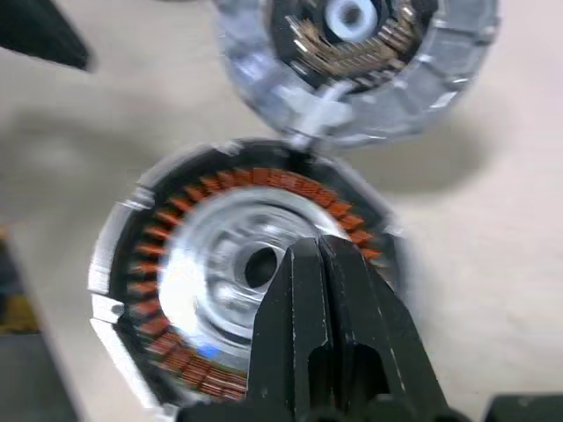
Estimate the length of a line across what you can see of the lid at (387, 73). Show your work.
Real size ≈ 8.2 cm
Edges: (229, 73), (475, 73)
Size in pixels = 475 - 229 = 246 px
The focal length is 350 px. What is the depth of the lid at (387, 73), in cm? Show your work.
Distance = focal length × real size / size in pixels = 350 × 8.2 / 246 = 11.7 cm
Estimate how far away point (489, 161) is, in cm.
16.0
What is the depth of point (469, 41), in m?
0.11
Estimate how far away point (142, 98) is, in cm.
16.4
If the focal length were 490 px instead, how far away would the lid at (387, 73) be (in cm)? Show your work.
Distance = focal length × real size / size in pixels = 490 × 8.2 / 246 = 16.3 cm
